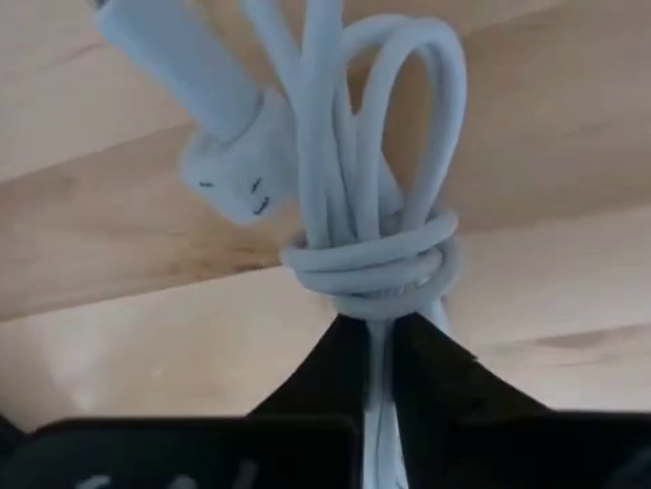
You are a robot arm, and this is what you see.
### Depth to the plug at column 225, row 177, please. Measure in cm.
About 8.9 centimeters from the camera.

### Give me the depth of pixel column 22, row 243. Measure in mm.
I'd say 129 millimeters.

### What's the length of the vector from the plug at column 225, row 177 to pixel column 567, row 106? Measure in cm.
Somewhere around 7.3 centimeters.

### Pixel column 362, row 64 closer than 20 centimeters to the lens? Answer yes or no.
yes

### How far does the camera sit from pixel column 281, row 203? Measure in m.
The depth is 0.099 meters.

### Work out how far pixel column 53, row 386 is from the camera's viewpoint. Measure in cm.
Maybe 17.4 centimeters.

